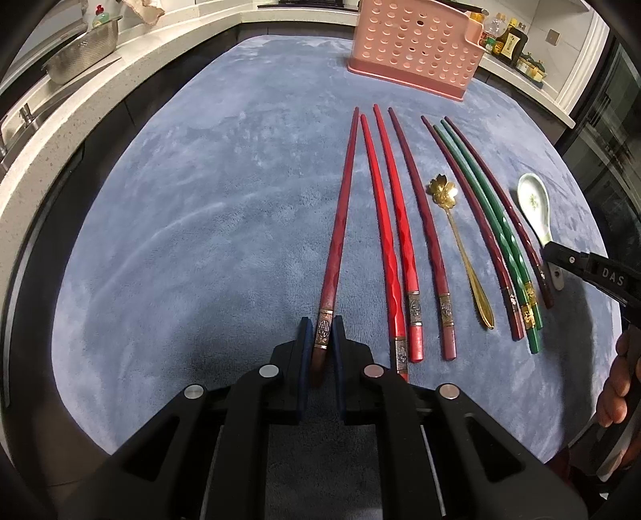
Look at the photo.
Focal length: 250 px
**Question:** What is the depth value of the blue-grey mat near <200, 224>? Measure in cm. Digits only.
**Answer:** 14

**Question:** Next, the distance between the gold flower spoon near <460, 240> and point <164, 176>. Measure in cm. Digits only.
**Answer:** 23

**Question:** I want to know how far point <484, 108> is from the camera. Measure in cm. Digits only.
**Answer:** 29

**Question:** Camera-to-dark red chopstick near <340, 207> range? Measure in cm. Digits only.
**Answer:** 16

**Question:** Find the real distance, not the image one, between the dark red chopstick near <340, 207> and the blue-grey mat near <200, 224>. Measure in cm. Digits only.
**Answer:** 9

**Question:** Between point <415, 335> and the gold flower spoon near <460, 240>, which is further from where the shot was taken?
**Answer:** gold flower spoon near <460, 240>

